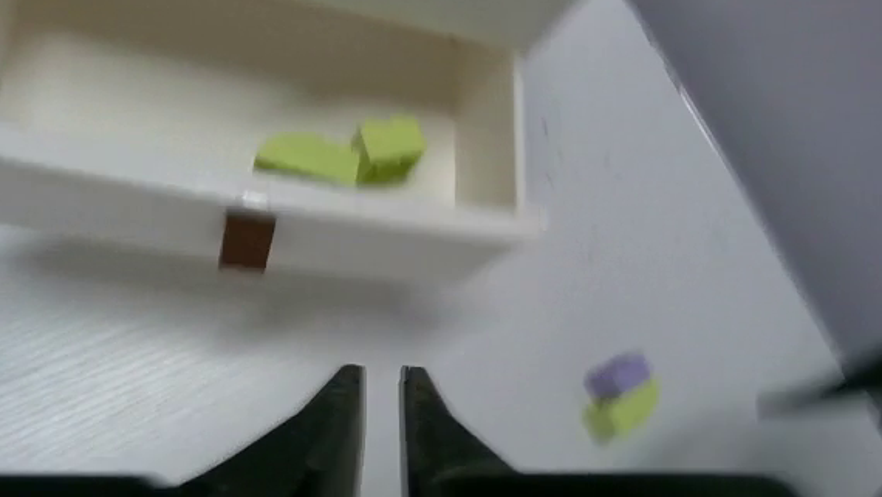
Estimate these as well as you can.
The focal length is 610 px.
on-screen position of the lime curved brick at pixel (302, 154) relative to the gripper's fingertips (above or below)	above
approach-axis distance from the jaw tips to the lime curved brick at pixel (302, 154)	16.3 cm
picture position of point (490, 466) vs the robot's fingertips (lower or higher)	lower
